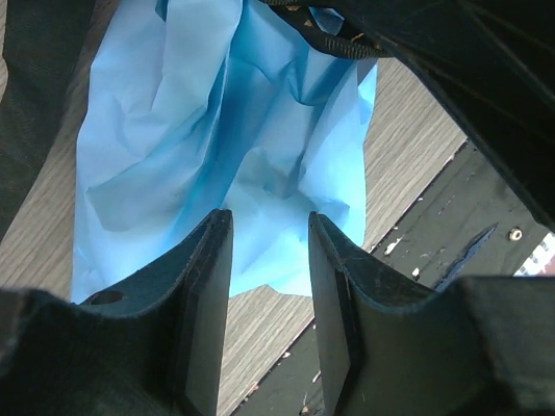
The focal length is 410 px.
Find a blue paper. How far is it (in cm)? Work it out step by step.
Location: (216, 111)
Opposite edges: (79, 137), (362, 158)
Span in the image = √((362 - 79)² + (158 - 137)²) = 284 px
Physical span ≈ 9.5 cm
Distance = focal length · physical span / span in the image = 410 · 9.5 / 284 = 13.7 cm
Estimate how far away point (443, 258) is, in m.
0.26
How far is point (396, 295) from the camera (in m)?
0.07
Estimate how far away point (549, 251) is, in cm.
28.7
